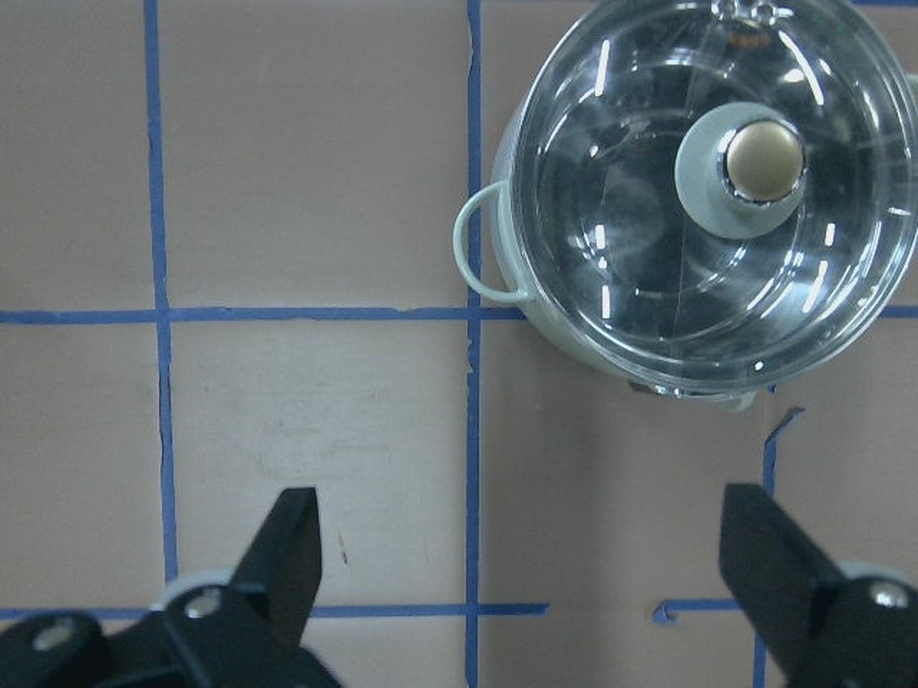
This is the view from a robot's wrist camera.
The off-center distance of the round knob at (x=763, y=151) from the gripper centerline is 0.125 m right.
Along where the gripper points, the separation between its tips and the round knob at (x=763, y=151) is 0.189 m.
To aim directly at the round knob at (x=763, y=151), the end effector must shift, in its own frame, up.
